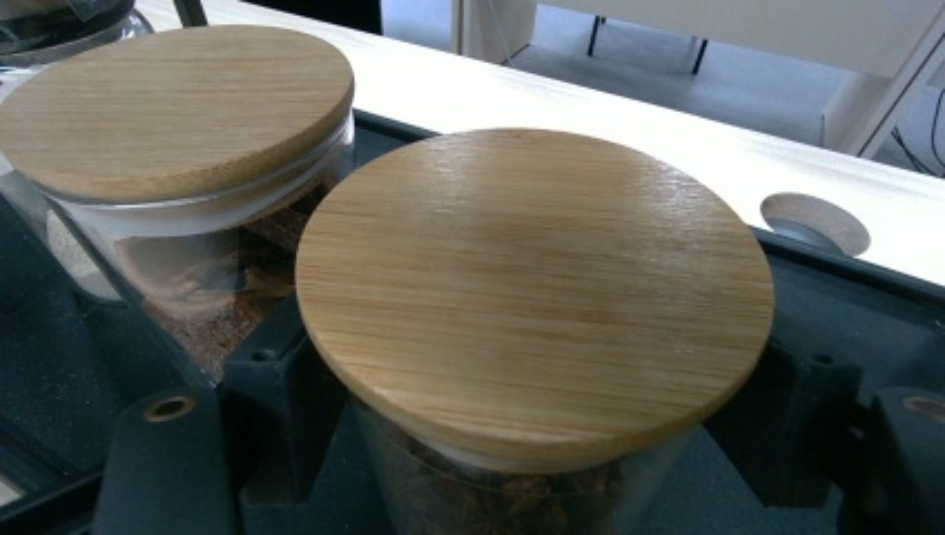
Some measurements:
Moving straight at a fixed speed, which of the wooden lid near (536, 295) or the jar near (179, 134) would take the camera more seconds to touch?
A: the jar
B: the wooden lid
A
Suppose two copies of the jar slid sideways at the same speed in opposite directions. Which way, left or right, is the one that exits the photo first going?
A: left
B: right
A
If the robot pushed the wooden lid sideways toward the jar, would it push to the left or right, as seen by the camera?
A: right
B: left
B
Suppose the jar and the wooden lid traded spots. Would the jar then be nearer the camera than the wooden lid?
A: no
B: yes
B
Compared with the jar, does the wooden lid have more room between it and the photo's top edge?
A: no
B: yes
B
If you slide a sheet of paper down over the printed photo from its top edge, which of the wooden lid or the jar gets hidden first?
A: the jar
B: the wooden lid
A
